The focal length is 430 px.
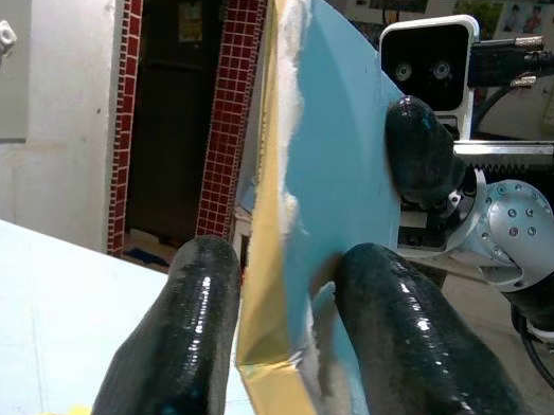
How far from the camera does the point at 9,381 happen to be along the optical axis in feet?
1.18

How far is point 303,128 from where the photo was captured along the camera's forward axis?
8.1 centimetres

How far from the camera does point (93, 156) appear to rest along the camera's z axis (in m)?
1.04

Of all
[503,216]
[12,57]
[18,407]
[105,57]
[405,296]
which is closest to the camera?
[405,296]

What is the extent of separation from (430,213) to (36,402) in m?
0.35

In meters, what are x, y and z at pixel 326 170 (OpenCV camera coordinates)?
(0.011, -0.008, 0.094)

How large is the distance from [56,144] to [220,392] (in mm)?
1012

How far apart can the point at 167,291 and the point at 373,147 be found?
0.08m

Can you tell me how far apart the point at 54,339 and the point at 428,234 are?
404mm

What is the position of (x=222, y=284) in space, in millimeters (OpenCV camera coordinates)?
(-10, 14, 78)

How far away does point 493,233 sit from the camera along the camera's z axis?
0.27m

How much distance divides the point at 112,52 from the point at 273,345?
3.656 ft

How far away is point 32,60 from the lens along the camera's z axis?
849mm

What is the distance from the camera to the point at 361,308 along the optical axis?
3.09 inches

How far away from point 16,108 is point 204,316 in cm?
95.3

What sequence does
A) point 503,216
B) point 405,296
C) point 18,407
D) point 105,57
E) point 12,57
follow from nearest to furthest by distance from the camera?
1. point 405,296
2. point 503,216
3. point 18,407
4. point 12,57
5. point 105,57

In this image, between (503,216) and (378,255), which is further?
(503,216)

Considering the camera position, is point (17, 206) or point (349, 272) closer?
point (349, 272)

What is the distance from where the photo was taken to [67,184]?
0.98 m

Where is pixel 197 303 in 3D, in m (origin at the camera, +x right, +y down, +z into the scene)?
(-0.013, 0.016, 0.069)

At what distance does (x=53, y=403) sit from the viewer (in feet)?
1.13

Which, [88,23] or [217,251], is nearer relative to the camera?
[217,251]

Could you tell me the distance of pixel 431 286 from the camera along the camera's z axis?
0.252 feet
